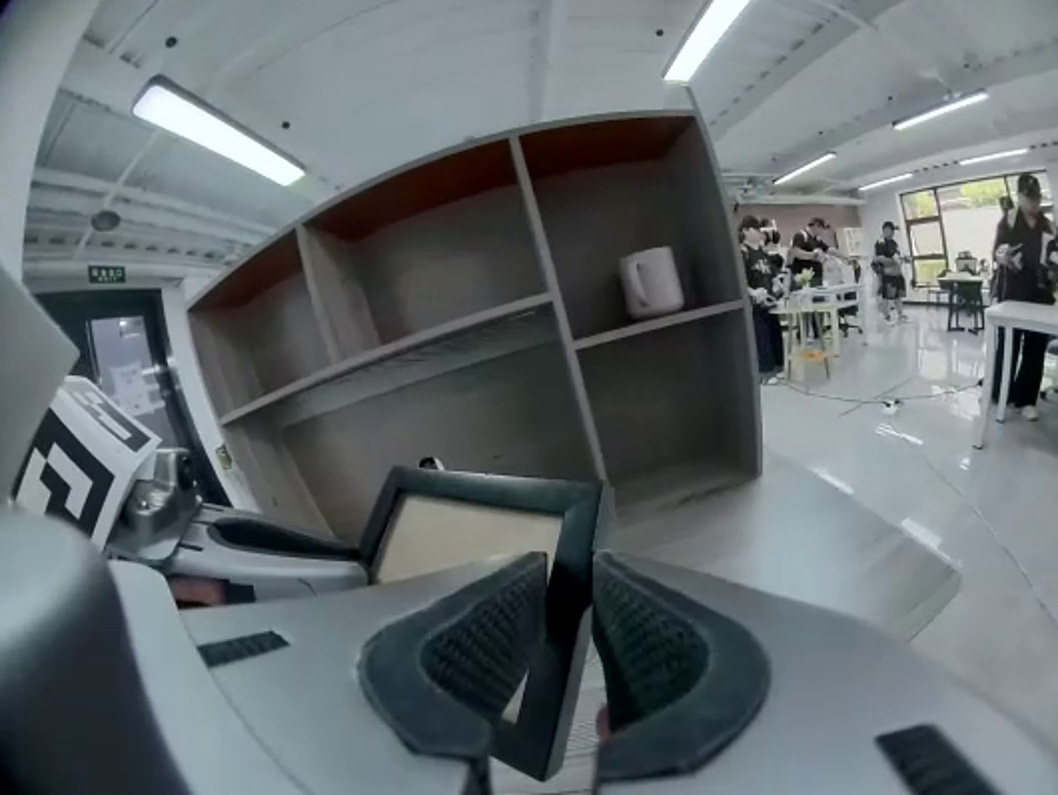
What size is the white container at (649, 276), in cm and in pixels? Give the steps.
Physical span ≈ 7.8 cm
Edges: (622, 290), (677, 277)
Apparent span = √((677 − 622)² + (290 − 277)²) = 57 px
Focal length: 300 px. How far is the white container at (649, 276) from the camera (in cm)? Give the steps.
Depth = focal length × physical span ÷ apparent span = 300 × 7.8 ÷ 57 = 41.1 cm
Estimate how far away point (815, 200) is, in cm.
364.6
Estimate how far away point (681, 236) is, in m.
0.456
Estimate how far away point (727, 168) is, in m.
3.351
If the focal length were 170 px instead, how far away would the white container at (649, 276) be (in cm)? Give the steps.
Depth = focal length × physical span ÷ apparent span = 170 × 7.8 ÷ 57 = 23.3 cm
